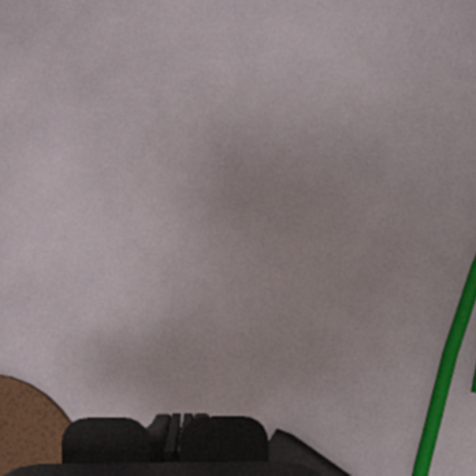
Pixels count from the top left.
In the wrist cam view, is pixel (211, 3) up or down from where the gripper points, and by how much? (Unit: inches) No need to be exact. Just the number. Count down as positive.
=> -6
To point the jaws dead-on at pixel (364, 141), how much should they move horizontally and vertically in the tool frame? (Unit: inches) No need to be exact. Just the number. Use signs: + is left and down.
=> [-3, -3]
